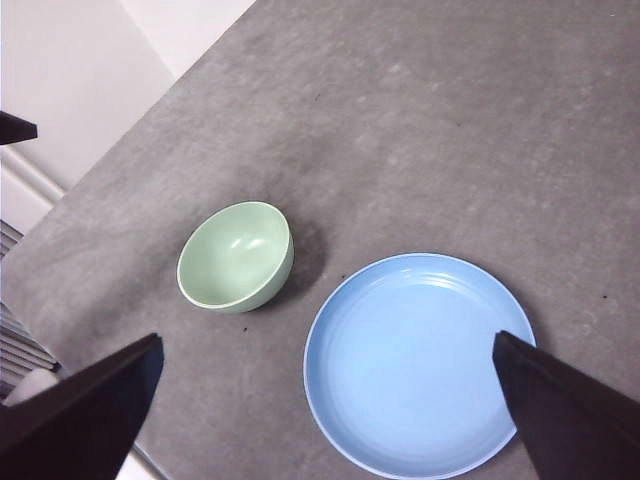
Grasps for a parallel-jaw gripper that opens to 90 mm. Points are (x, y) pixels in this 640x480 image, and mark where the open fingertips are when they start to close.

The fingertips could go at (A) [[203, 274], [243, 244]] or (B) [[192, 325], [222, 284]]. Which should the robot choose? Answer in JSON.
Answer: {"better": "B", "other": "too_narrow"}

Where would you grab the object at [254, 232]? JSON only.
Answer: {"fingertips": [[250, 256], [293, 217]]}

